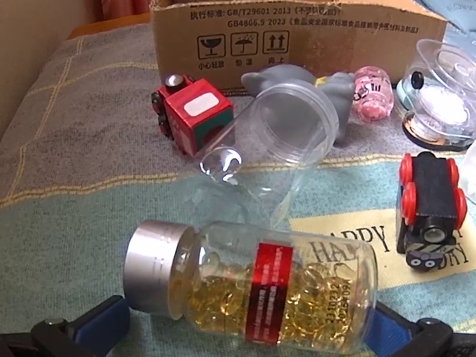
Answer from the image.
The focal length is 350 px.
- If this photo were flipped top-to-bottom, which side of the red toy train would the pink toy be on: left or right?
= right
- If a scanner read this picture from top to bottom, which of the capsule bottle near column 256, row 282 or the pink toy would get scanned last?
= the capsule bottle
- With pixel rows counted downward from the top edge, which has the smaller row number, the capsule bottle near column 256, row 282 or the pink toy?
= the pink toy
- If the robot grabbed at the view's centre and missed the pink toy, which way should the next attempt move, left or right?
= right
